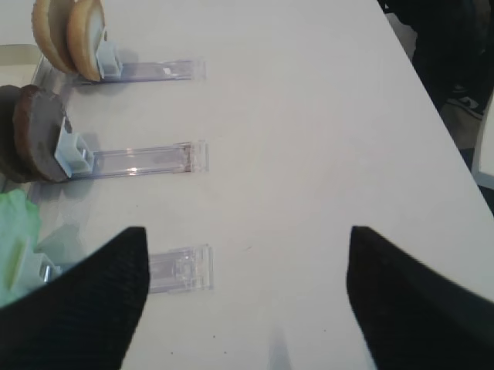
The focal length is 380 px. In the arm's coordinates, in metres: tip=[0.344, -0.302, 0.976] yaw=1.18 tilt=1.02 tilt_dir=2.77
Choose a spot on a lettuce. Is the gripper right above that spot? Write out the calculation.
Lettuce: at (15, 239)
Going straight down, the gripper lands at: (253, 366)
Error right in the picture ≈ -0.179 m
Error up in the picture ≈ 0.079 m
Picture right, in the arm's axes = (cos(yaw), sin(yaw)) = (cos(1.18), sin(1.18)) = (0.381, 0.925)
Picture up, in the arm's axes = (-sin(yaw), cos(yaw)) = (-0.925, 0.381)
Move = error right × picture right + error up × picture up = -0.179 × (0.381, 0.925) + 0.079 × (-0.925, 0.381) = (-0.141, -0.135) m
Target = tip + move = (0.344, -0.302) + (-0.141, -0.135) = (0.203, -0.437) m
Distance to move = √((-0.141)² + (-0.135)²) = 0.195 m
Lined up (within 0.02 m)? 0.195 ≥ 0.02, so no
